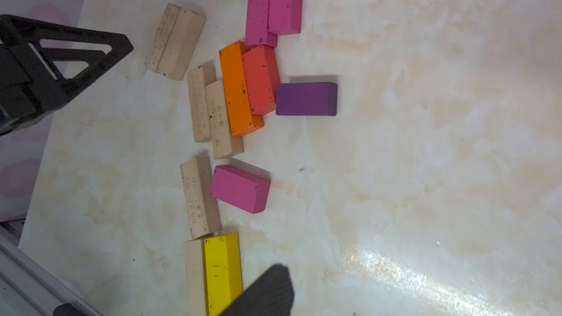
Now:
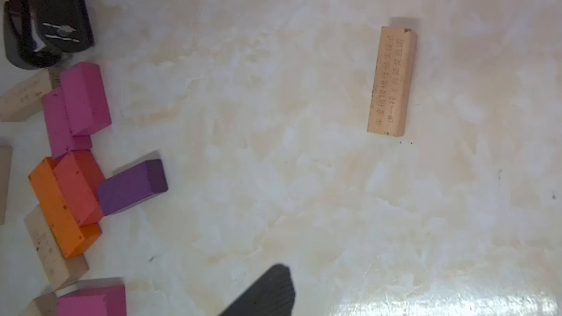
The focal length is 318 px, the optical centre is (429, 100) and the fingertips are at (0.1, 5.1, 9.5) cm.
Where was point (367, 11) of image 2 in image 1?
out of view
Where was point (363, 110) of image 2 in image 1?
out of view
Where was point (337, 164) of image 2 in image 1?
[516, 165]
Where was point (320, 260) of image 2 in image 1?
[467, 247]
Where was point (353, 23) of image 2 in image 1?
out of view
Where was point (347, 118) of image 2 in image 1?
[543, 125]
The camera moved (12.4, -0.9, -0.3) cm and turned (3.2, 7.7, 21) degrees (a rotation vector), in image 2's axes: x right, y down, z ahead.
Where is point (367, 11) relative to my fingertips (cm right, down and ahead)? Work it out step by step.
Match in image 1: out of view, so can't triangulate
Estimated depth ≈ 25.8 cm
Right of the camera ≈ -5.0 cm
Down from the camera ≈ -6.7 cm
Offset = (right, down, depth) − fingertips = (-5.0, -6.7, 25.8) − (0.1, 5.1, 9.5) = (-5.1, -11.8, 16.3) cm
Between the fingers? no
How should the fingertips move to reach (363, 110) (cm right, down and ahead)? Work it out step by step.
Match in image 1: out of view, so can't triangulate
Estimated depth ≈ 25.4 cm
Right of the camera = (x − centre x) × depth / focal length = (363 − 429) × 25.4 / 318 = -5.3 cm
Down from the camera = (y − centre y) × depth / focal length = (110 − 100) × 25.4 / 318 = 0.8 cm
Offset = (right, down, depth) − fingertips = (-5.3, 0.8, 25.4) − (0.1, 5.1, 9.5) = (-5.4, -4.3, 15.9) cm
Between the fingers? no
